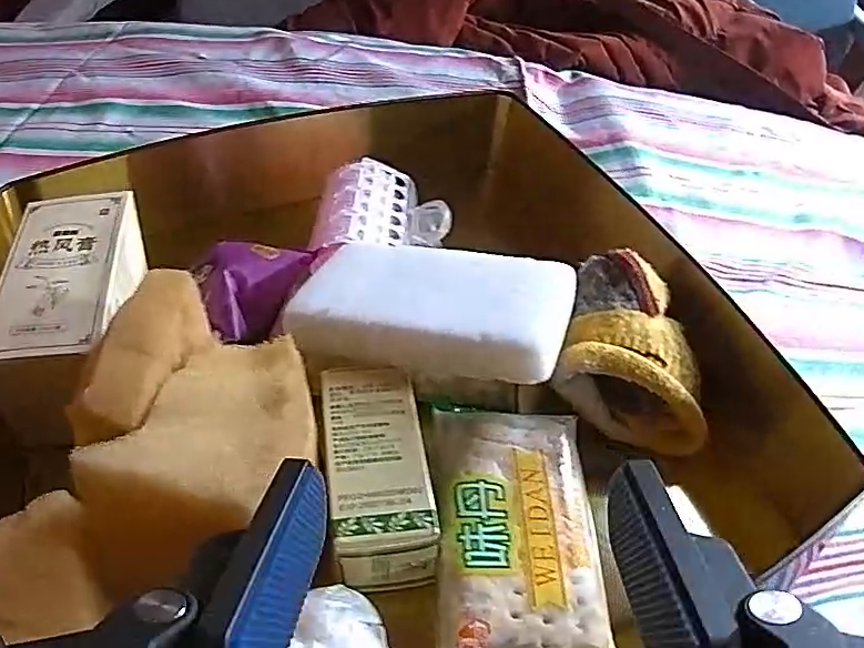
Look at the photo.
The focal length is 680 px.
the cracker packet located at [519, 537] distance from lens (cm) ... 20.0
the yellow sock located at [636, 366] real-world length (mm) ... 82
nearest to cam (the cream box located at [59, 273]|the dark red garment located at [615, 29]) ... cream box
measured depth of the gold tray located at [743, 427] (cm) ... 25.8
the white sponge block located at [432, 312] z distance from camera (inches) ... 9.2
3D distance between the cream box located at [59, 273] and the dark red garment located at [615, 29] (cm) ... 57.4
